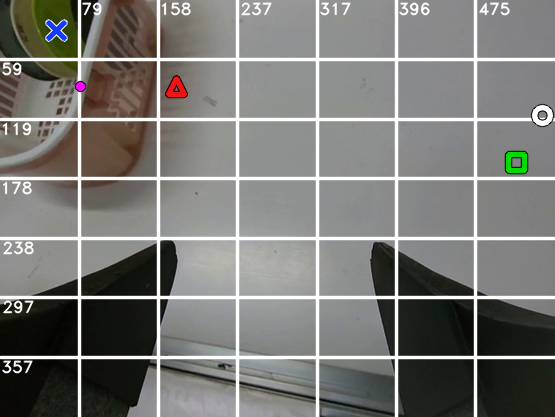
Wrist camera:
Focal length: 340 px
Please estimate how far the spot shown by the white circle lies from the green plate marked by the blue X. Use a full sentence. Taking depth into account, the spot shown by the white circle and the green plate marked by the blue X are 753 millimetres apart.
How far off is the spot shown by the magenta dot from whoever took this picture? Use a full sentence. The spot shown by the magenta dot sits 440 millimetres from the camera.
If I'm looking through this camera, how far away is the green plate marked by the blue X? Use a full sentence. Measured from the camera, the green plate marked by the blue X is 565 millimetres away.
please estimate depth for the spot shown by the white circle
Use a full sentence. The depth of the spot shown by the white circle is 442 millimetres.
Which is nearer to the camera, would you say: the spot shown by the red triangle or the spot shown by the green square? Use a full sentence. Between the spot shown by the red triangle and the spot shown by the green square, the one closer to the camera is the spot shown by the green square.
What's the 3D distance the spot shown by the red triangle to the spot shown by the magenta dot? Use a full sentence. The 3D distance between the spot shown by the red triangle and the spot shown by the magenta dot comes to 199 millimetres.
